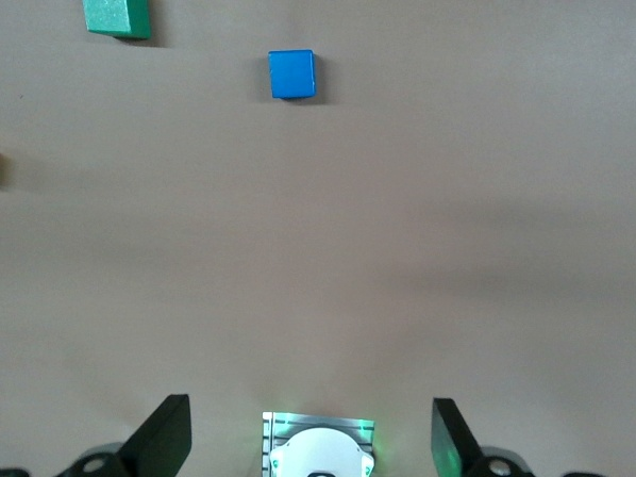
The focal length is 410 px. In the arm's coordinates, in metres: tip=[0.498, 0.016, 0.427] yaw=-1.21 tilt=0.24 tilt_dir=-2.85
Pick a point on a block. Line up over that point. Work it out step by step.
Block: pixel (291, 66)
Spot straight below the gripper: (336, 190)
Error right in the picture ≈ -0.048 m
Error up in the picture ≈ 0.153 m
Picture right, in the arm's axes = (cos(yaw), sin(yaw)) = (cos(-1.21), sin(-1.21)) = (0.353, -0.936)
Picture up, in the arm's axes = (-sin(yaw), cos(yaw)) = (0.936, 0.353)
Move = error right × picture right + error up × picture up = -0.048 × (0.353, -0.936) + 0.153 × (0.936, 0.353) = (0.126, 0.099) m
Goal = tip + move = (0.498, 0.016) + (0.126, 0.099) = (0.624, 0.115) m
Distance to move = √(0.126² + 0.099²) = 0.160 m
Already lined up (within 0.02 m)? 0.160 ≥ 0.02, so no
